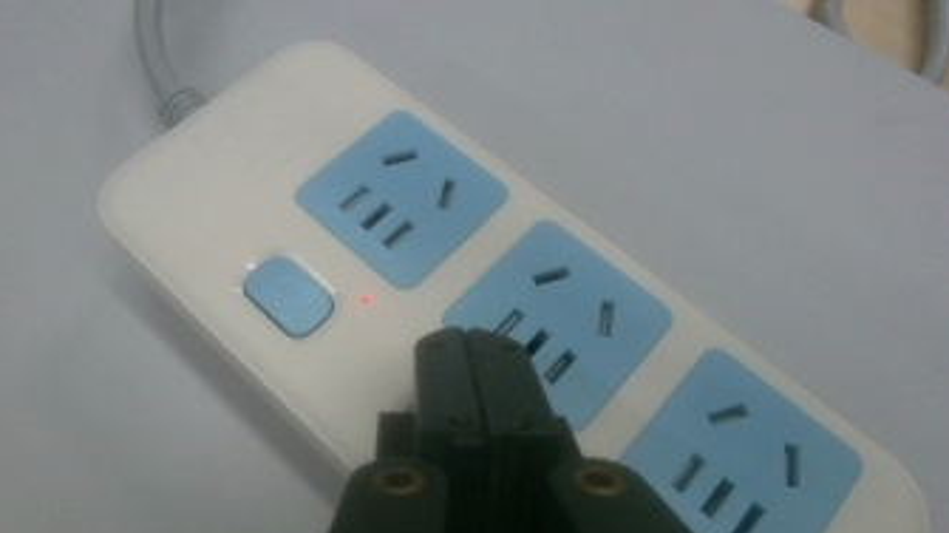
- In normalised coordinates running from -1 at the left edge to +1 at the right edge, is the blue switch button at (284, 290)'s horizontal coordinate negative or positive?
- Negative
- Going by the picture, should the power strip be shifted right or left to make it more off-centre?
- Left
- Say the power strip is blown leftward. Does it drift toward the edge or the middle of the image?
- The edge
